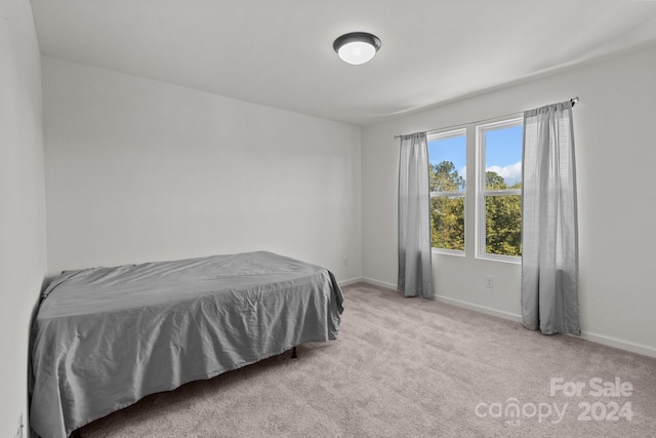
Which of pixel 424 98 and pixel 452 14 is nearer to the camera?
pixel 452 14

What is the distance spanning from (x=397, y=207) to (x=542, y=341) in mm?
2274

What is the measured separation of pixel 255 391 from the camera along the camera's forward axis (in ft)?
7.06

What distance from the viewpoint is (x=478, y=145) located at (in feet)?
11.9

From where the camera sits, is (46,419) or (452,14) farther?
(452,14)

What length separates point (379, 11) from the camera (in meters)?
2.00

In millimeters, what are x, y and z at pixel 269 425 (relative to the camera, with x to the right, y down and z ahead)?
(-335, 1172, 1817)

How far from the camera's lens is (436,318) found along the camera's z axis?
343cm

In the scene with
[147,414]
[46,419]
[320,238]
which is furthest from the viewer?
[320,238]

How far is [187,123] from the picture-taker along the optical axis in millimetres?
3328

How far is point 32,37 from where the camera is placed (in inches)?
79.7

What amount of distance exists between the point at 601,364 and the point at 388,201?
2.84m

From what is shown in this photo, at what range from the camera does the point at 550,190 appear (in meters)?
2.98

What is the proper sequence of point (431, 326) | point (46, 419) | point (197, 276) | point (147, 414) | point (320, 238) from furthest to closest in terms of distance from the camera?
1. point (320, 238)
2. point (431, 326)
3. point (197, 276)
4. point (147, 414)
5. point (46, 419)

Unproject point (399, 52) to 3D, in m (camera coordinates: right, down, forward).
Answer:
(0.57, -1.32, 2.54)

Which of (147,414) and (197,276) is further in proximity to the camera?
(197,276)

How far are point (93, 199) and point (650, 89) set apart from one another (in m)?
4.67

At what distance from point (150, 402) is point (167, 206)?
71.7 inches

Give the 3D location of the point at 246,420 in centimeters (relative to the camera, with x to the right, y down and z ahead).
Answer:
(-47, 117, 186)

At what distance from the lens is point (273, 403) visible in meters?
2.02

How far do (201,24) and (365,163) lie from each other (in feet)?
10.4

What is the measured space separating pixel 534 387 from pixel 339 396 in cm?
132

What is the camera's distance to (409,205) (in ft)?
13.8
